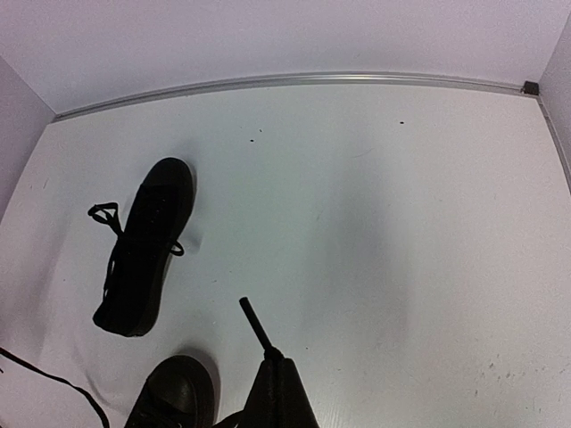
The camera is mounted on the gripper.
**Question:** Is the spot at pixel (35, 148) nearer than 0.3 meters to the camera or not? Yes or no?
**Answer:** No

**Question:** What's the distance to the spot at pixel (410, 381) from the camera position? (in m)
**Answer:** 0.265 meters

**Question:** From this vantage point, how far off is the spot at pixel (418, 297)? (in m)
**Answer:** 0.301 meters

